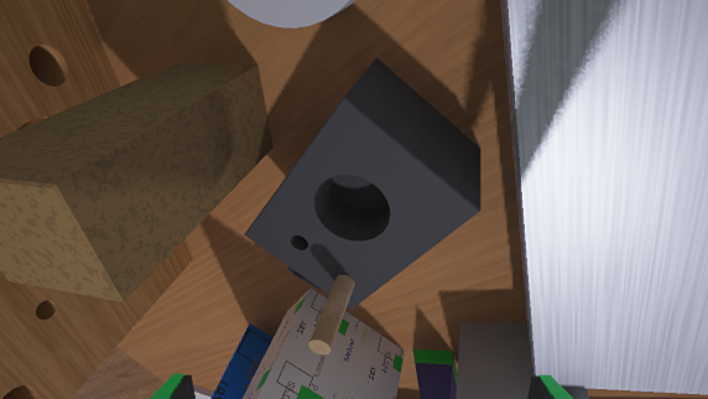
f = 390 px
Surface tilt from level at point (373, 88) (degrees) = 90
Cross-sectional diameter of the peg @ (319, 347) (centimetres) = 0.8
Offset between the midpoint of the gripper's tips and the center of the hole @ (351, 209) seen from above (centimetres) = 2.8
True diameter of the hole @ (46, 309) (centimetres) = 0.9
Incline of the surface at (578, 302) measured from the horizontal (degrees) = 0
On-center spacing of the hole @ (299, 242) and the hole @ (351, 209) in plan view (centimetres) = 3.0
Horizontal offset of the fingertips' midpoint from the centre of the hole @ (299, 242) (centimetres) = 4.1
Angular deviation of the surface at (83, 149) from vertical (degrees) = 0
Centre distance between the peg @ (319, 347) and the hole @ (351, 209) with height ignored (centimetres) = 3.8
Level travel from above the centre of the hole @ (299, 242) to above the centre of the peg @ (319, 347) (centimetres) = 2.6
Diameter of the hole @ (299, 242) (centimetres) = 0.8
